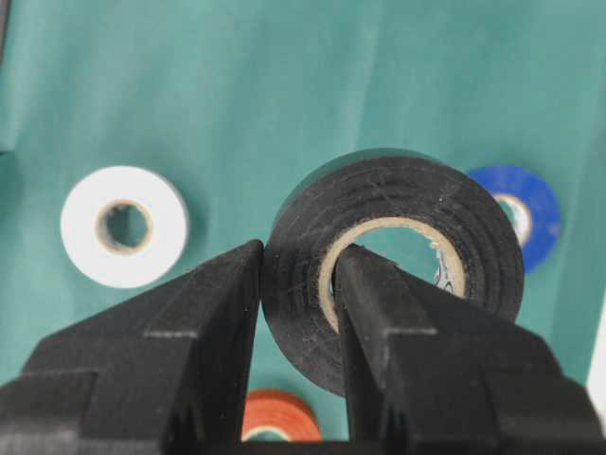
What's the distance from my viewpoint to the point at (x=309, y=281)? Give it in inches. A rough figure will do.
Roughly 6 inches.
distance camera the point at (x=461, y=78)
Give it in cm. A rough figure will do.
Roughly 38 centimetres.
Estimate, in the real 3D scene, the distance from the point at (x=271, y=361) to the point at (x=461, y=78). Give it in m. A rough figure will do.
Roughly 0.22 metres.
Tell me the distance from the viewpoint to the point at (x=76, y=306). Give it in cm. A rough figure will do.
Roughly 39 centimetres.
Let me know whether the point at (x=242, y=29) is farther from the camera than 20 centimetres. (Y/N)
Y.
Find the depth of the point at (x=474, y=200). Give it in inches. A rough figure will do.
Roughly 6 inches.
